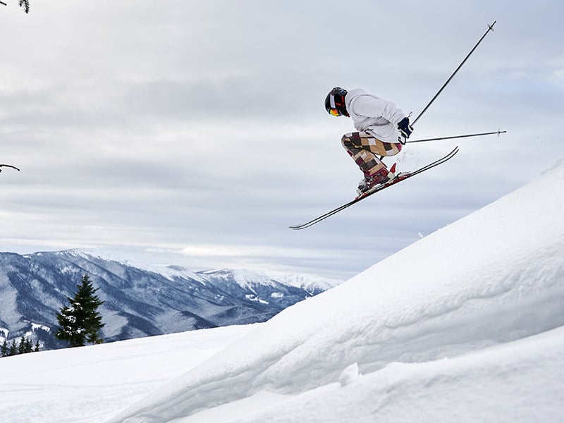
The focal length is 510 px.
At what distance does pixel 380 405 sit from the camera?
3.13 m

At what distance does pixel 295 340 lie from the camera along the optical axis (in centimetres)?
491

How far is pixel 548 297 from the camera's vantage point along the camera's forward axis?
11.6 ft

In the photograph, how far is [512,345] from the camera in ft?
11.2

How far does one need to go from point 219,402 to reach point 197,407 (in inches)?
12.8

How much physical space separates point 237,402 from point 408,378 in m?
2.22

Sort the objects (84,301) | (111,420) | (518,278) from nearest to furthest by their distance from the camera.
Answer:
(518,278), (111,420), (84,301)

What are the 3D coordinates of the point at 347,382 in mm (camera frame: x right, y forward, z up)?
(459, 3521, -1192)

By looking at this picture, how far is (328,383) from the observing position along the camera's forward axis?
423 centimetres

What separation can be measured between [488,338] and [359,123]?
7.56 metres

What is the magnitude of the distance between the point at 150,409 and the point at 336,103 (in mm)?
7222

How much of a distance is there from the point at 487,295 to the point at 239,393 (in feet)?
8.41

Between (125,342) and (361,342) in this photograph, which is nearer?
(361,342)

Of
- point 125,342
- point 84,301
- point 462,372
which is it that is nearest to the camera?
point 462,372

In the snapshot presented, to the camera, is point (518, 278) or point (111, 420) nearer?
point (518, 278)

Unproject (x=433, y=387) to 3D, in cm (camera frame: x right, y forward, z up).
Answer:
(91, 302, -105)

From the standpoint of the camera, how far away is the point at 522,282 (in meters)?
3.69

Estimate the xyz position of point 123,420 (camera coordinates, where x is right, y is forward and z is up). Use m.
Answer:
(-1.90, 6.07, -2.51)

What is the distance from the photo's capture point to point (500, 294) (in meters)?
3.74

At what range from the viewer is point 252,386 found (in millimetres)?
4867

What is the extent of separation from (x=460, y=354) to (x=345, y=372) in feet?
2.81

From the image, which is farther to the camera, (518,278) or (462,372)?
(518,278)

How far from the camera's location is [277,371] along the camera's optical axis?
15.4 feet
